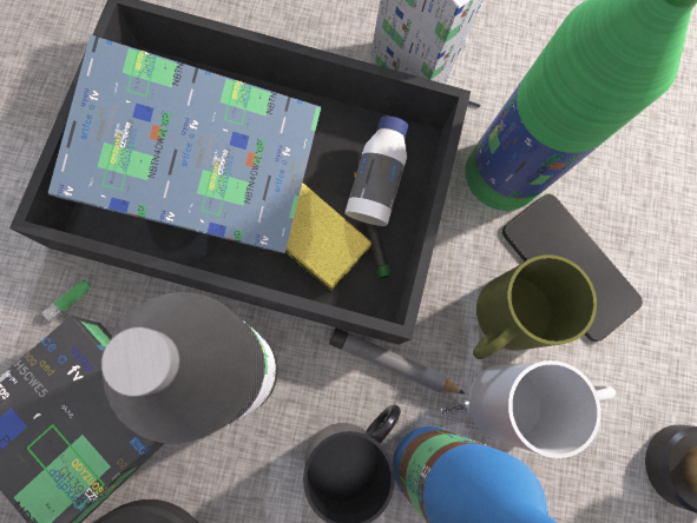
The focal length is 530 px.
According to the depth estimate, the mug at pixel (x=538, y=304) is 57.1 cm from the camera.
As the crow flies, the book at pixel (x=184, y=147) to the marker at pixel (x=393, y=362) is 28.6 cm.
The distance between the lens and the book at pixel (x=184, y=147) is 47.6 cm.
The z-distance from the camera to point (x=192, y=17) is 53.8 cm.
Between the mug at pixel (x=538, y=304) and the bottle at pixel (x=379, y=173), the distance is 22.3 cm.
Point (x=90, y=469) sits 44.5 cm from the camera.
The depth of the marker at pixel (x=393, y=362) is 53.2 cm.
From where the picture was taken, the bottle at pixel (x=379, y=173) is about 52.4 cm away.
